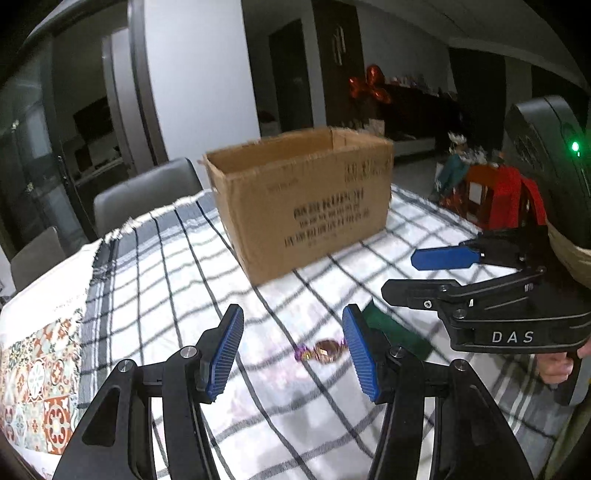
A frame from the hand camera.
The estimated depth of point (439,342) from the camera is 19.0 centimeters.
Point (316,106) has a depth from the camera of 229.8 centimeters.
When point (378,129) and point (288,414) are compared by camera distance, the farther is point (378,129).
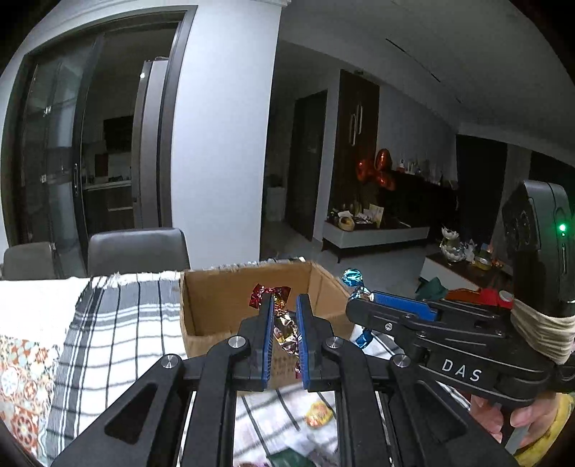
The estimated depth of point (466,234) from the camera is 325.9 centimeters.
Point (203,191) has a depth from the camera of 126.4 centimeters.
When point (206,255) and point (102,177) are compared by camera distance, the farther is point (102,177).
